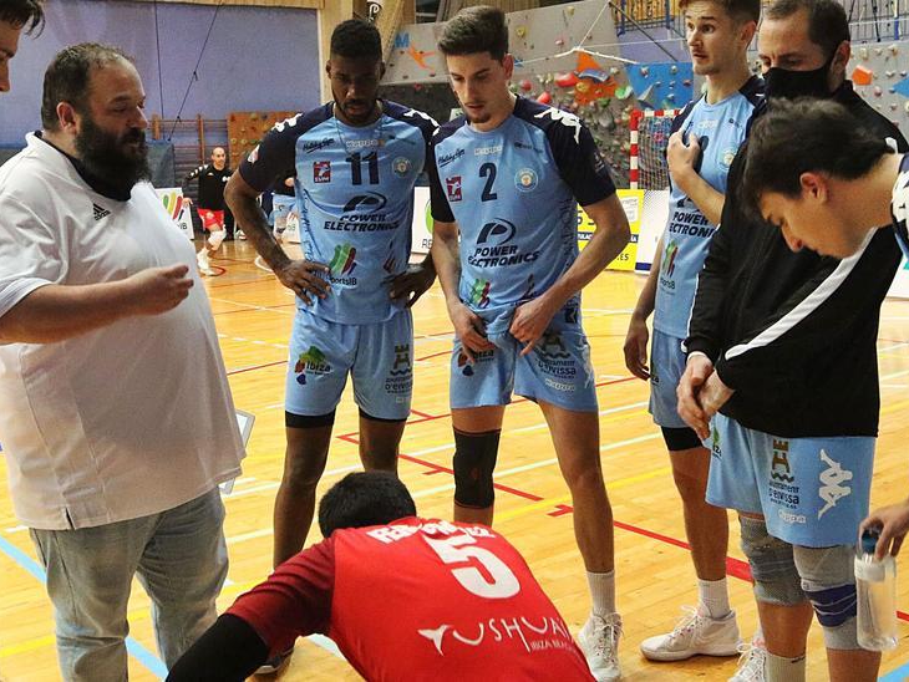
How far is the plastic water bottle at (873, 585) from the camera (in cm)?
238.7
